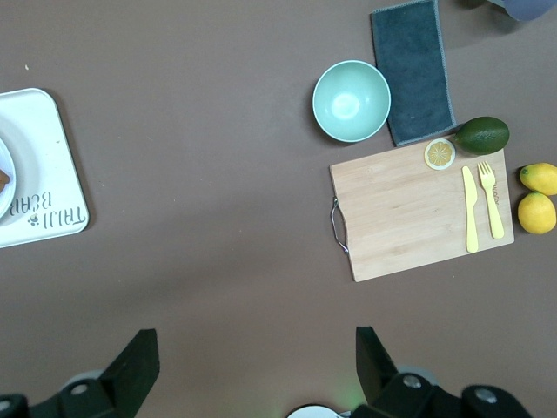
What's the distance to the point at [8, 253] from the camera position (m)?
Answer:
approximately 0.636 metres
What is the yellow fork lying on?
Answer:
The wooden cutting board.
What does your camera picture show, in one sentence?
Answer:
It shows a tabletop seen from above with a cutting board, cutlery, fruit, a bowl, a cloth and a white tray, with dark gripper parts at the bottom.
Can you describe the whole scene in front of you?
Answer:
I'm looking down at a plain grey-brown surface with kitchen things on it, including a mint bowl, a dark blue-green cloth and a wooden cutting board holding a yellow knife, a yellow fork and a cut lemon. An avocado and two lemons are near the board, and a white tray with lettering is partly in view on the left. Dark gripper parts show along the bottom edge.
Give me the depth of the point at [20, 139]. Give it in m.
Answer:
approximately 0.601 metres
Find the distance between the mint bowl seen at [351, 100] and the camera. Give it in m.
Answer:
approximately 0.604 metres
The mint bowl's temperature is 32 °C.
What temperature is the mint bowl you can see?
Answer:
32 °C
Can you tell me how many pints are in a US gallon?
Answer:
8 pints
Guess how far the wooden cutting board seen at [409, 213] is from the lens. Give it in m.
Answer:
approximately 0.645 metres
